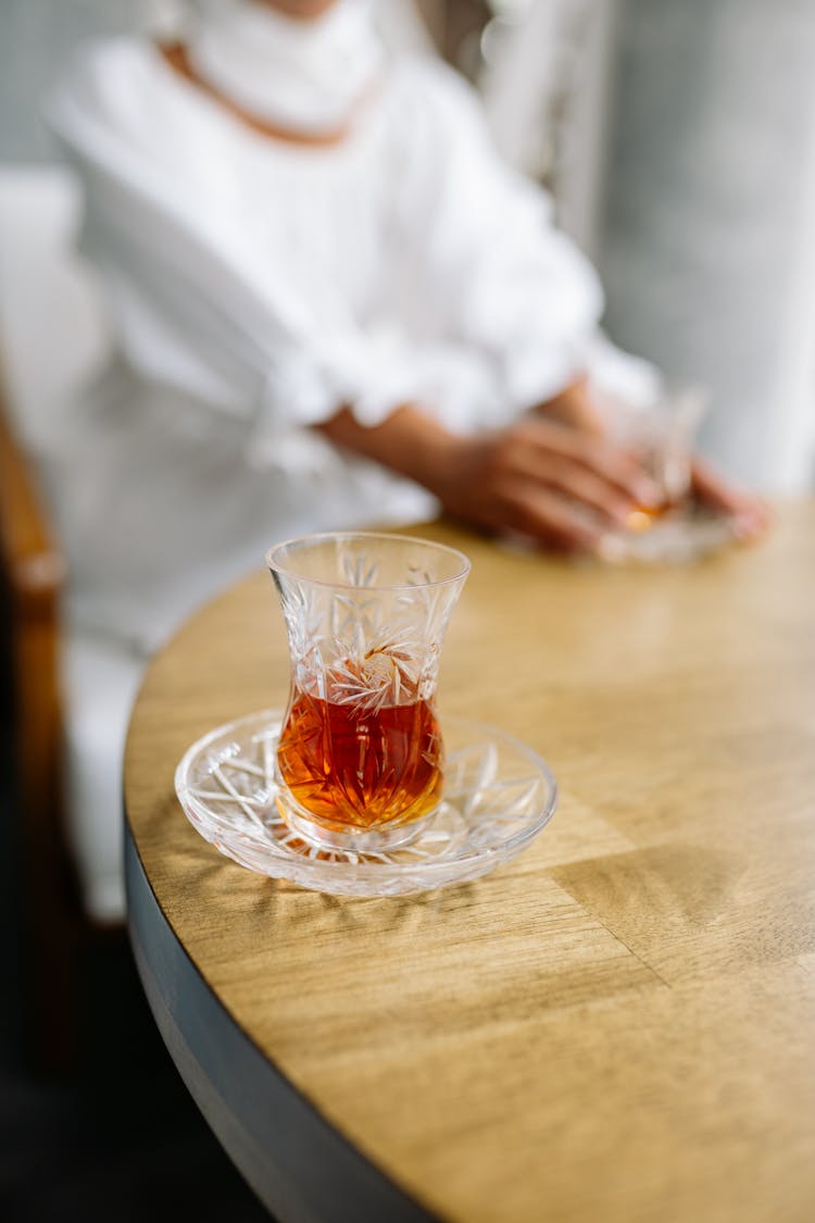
The distance between the lens and the cut crystal saucer at x=429, y=860 is 20 in.
Between the glass of tea at x=362, y=684 and the rim of glass at x=366, y=536, the physically larger object is the glass of tea.
End to end, the cut crystal saucer at x=429, y=860 spans about 4 in.
From where the picture was taken, the glass of tea at x=362, y=684 is about 21 in away.
